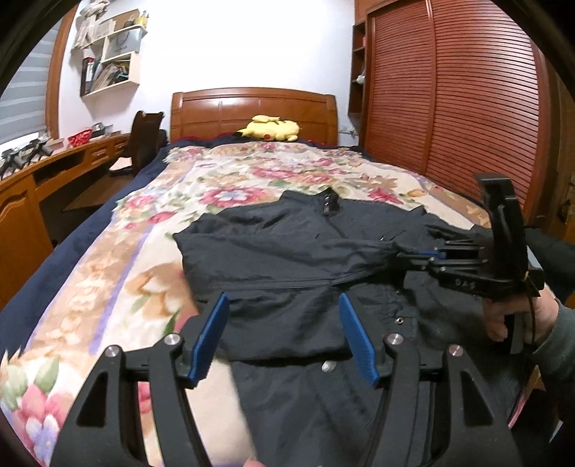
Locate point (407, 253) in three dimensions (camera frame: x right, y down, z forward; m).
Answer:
(0.143, 0.017, 0.233)

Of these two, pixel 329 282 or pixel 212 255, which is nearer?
pixel 329 282

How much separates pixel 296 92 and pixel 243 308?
1.992m

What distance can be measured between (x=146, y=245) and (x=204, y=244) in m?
0.220

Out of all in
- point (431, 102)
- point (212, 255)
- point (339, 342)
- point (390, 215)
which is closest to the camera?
point (339, 342)

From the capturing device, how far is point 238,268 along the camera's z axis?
0.262 metres

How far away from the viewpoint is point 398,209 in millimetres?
594

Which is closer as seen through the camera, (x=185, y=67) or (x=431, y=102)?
(x=431, y=102)

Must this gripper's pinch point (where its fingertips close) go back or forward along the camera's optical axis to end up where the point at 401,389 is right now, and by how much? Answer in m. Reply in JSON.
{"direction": "back", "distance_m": 0.081}

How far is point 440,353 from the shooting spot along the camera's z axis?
2.54 inches

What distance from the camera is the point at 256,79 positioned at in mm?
1562

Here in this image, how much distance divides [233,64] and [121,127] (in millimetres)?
1175

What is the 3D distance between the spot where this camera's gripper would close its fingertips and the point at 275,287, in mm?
115

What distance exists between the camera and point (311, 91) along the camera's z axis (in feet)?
5.641

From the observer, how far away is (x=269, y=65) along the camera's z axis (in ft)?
4.961

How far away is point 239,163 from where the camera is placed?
3.628 feet

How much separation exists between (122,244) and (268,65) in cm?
192.4

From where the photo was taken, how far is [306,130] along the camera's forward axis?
1.776 metres

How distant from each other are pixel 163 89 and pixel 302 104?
1267 mm

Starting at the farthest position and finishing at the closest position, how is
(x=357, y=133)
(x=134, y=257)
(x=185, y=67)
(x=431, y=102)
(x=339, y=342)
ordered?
(x=357, y=133) > (x=185, y=67) > (x=431, y=102) > (x=134, y=257) > (x=339, y=342)

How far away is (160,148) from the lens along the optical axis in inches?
52.46

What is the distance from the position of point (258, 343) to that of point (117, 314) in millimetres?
224

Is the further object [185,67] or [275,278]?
[185,67]

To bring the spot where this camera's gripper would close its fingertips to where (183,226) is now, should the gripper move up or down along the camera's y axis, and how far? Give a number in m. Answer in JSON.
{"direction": "up", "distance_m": 0.064}

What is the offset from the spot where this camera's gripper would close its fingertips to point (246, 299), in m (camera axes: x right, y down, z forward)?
(-0.042, 0.031, 0.100)

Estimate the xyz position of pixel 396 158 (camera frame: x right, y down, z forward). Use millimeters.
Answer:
(759, -551, 1306)

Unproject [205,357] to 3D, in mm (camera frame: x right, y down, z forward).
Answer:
(-31, 47, 73)
